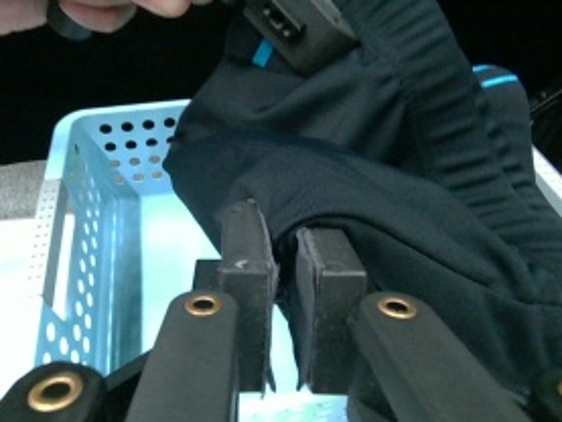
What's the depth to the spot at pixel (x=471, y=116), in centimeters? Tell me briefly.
Approximately 15.9 centimetres.

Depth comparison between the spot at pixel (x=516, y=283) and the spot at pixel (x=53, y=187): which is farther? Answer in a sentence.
The spot at pixel (x=53, y=187) sits farther back.

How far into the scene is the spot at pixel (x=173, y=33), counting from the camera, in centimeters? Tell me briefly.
Approximately 87.5 centimetres.

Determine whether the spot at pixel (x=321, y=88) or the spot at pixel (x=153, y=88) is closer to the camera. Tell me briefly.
Closer: the spot at pixel (x=321, y=88)

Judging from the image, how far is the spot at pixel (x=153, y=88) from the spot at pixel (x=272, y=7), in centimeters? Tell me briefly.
Just about 87.5 centimetres.

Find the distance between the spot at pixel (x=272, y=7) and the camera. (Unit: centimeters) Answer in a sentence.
It's about 15.3 centimetres away.

